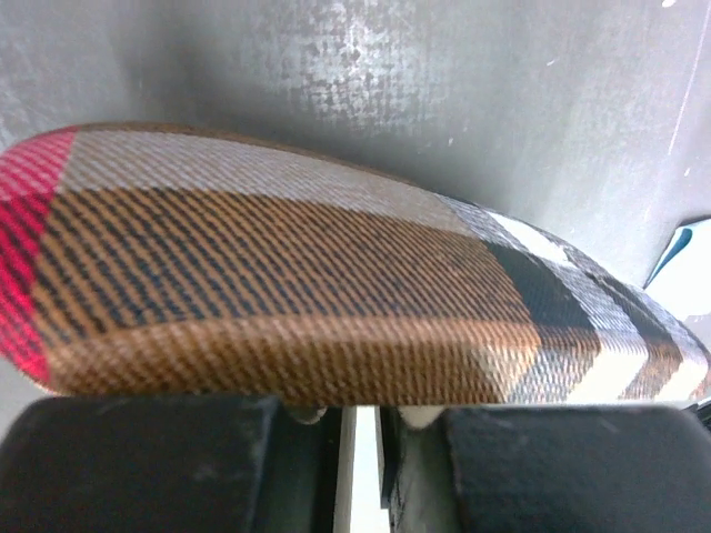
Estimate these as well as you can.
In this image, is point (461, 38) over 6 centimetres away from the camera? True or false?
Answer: true
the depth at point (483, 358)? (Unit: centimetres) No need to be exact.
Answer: 7
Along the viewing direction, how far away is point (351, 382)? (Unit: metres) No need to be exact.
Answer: 0.06
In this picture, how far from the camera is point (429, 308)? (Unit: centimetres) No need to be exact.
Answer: 7
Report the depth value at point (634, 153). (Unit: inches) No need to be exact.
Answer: 7
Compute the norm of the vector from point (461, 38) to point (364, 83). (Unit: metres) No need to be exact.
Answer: 0.03
